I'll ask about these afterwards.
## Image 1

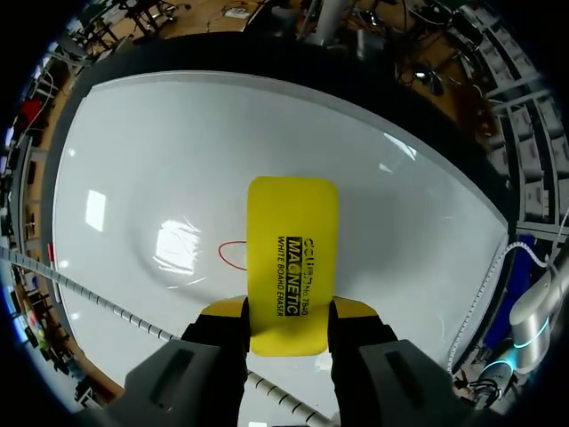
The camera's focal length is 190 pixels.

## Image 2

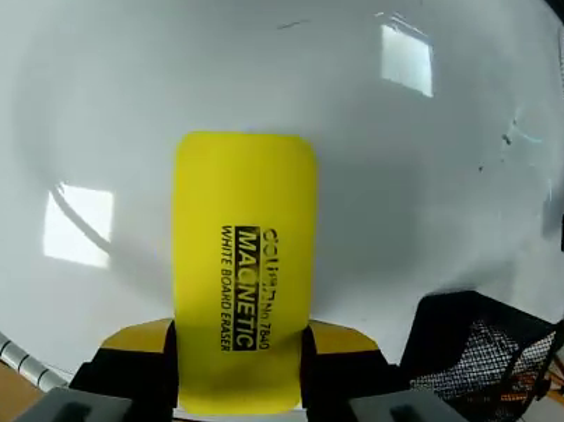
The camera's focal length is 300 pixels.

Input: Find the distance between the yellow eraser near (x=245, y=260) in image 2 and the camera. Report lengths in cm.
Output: 8.8cm
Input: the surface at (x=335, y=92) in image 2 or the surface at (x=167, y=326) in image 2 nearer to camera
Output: the surface at (x=167, y=326) in image 2
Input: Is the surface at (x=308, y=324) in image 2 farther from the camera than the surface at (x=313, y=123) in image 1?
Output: no
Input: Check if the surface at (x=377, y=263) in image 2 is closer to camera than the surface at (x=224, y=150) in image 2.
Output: no
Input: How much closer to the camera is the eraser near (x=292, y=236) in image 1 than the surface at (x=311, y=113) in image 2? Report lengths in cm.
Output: 7.8cm
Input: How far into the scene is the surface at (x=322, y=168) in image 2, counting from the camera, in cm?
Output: 17.0cm
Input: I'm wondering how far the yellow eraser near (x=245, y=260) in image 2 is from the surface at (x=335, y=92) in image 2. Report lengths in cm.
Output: 12.6cm
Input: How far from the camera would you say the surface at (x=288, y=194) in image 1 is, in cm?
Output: 8.9cm
